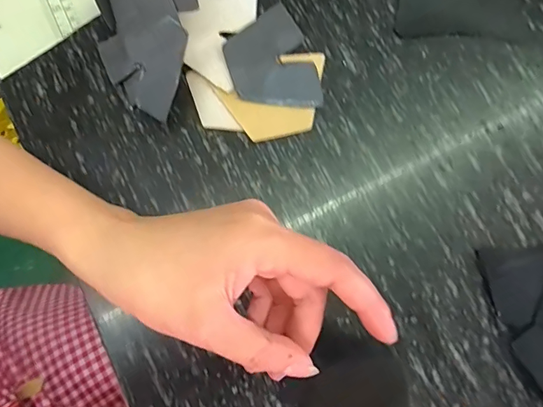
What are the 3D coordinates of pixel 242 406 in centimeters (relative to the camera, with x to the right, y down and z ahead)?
(-1.7, 11.9, 26.0)

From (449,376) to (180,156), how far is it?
21.7 centimetres

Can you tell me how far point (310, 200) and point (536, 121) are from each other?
0.551 ft

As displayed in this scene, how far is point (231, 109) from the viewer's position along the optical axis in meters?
0.296

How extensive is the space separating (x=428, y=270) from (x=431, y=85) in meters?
0.130

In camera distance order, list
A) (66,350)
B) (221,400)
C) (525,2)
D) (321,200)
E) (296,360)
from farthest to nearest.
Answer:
(66,350), (525,2), (321,200), (221,400), (296,360)

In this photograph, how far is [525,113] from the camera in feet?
1.012

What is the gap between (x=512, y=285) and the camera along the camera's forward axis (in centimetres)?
27.6

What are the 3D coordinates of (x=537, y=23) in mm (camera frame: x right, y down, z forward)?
(198, -134, 327)

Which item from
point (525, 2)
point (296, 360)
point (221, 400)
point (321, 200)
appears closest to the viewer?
point (296, 360)

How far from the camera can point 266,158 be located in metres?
0.292

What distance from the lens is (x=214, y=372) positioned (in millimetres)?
263

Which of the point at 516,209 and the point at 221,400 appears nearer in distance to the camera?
the point at 221,400

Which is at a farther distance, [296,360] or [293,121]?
[293,121]

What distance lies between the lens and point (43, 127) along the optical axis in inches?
11.25

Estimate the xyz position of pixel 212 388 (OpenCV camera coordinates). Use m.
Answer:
(-0.035, 0.110, 0.261)

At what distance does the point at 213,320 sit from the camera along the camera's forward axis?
0.190 metres

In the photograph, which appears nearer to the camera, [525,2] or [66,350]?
[525,2]

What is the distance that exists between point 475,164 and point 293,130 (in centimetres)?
12.5

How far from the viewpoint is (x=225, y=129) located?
293 mm

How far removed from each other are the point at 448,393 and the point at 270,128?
7.76 inches

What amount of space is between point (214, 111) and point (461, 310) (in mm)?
204

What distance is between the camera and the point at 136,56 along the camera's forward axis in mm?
284
